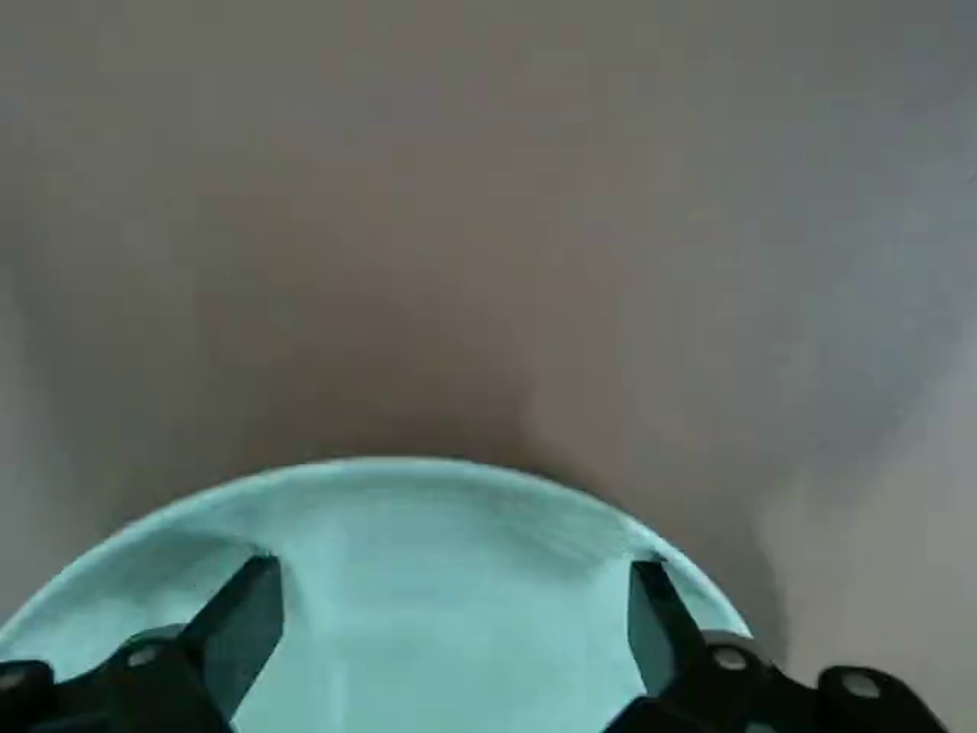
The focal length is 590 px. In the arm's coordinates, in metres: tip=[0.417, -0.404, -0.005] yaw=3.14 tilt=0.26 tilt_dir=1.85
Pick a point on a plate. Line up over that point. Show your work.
Plate: at (443, 542)
Spot straight below the gripper: (459, 567)
Error right in the image ≈ -0.004 m
Error up in the image ≈ 0.013 m
Image right, in the arm's axes = (cos(yaw), sin(yaw)) = (cos(3.14), sin(3.14)) = (-1.000, 0.002)
Image up, in the arm's axes = (-sin(yaw), cos(yaw)) = (-0.002, -1.000)
Move = error right · image right + error up · image up = -0.004 · (-1.000, 0.002) + 0.013 · (-0.002, -1.000) = (0.004, -0.013) m
Target = tip + move = (0.417, -0.404) + (0.004, -0.013) = (0.421, -0.417) m
Distance to move = √(0.004² + (-0.013)²) = 0.014 m
Lined up to begin with (within 0.02 m)? 0.014 < 0.02, so yes
